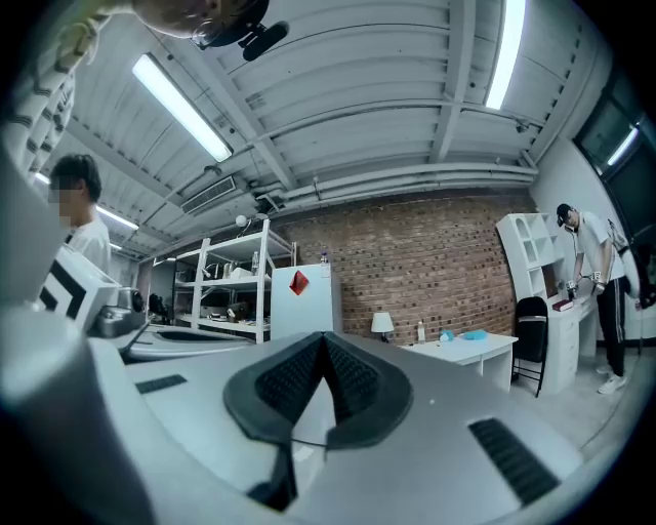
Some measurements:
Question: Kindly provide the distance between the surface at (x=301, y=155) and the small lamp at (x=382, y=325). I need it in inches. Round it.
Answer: 80 in

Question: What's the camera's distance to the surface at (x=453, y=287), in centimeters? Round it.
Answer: 134 cm

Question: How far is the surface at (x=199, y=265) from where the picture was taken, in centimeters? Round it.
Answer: 154 cm

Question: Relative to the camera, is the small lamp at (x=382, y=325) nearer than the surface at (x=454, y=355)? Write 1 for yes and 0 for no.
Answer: 0

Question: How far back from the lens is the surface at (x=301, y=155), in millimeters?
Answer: 1655 mm

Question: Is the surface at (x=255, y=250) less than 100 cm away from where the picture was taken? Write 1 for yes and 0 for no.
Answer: 0

